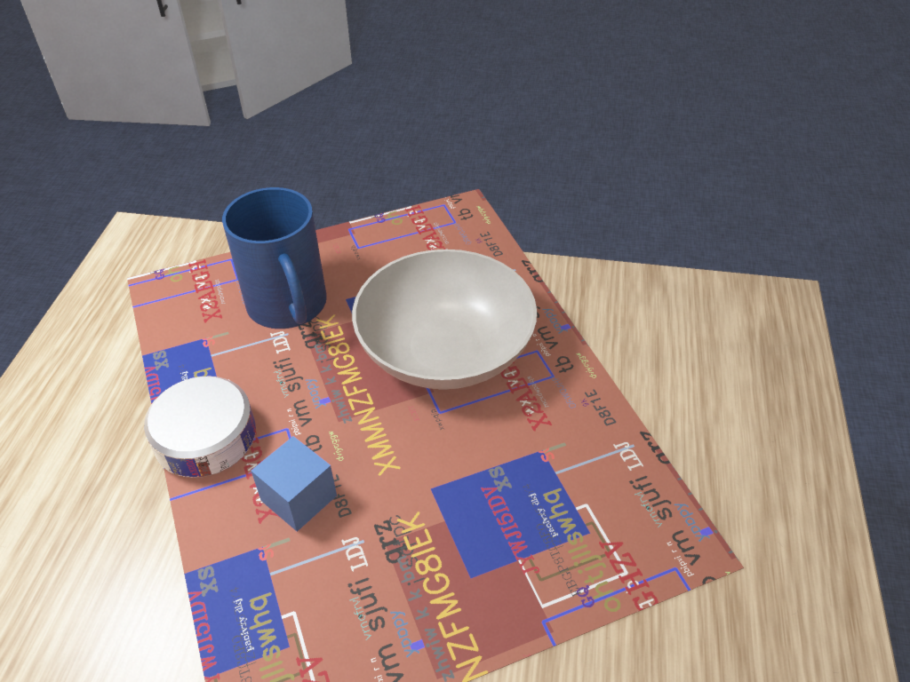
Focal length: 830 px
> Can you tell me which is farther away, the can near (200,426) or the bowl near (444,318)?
bowl
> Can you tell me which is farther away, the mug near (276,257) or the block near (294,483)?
mug
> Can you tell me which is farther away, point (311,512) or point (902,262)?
point (902,262)
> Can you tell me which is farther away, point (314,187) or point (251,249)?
point (314,187)
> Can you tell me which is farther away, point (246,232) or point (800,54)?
point (800,54)
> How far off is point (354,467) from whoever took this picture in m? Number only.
0.679
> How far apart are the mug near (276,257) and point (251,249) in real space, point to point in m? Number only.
0.023
